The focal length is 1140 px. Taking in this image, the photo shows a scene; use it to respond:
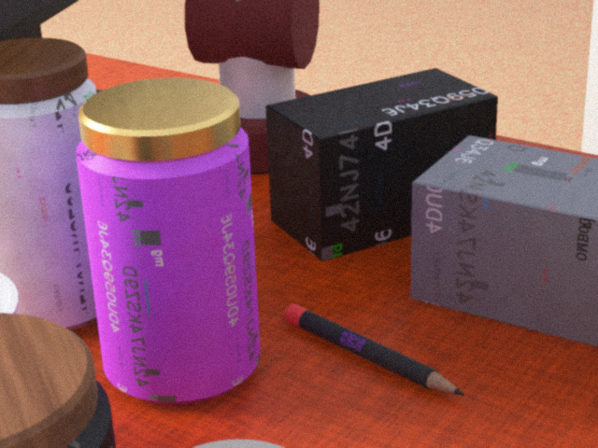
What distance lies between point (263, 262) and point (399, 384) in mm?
144

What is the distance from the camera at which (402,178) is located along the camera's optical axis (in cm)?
66.4

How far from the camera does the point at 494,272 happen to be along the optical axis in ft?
1.911

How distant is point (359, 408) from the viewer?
0.529 metres

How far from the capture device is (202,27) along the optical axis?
0.745m

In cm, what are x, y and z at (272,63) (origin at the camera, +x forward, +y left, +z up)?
(75.4, 1.8, 10.6)

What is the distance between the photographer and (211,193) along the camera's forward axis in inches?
19.29

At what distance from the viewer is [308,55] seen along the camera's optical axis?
773 millimetres

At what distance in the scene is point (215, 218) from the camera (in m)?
0.496

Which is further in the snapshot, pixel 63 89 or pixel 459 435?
pixel 63 89

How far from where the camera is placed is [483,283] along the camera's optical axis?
0.589 metres

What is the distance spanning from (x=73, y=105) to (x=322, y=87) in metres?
2.214

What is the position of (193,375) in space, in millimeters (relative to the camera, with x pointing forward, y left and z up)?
(523, 48, -70)

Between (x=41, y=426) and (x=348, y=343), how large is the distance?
0.252 metres

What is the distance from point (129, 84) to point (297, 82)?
2269 mm
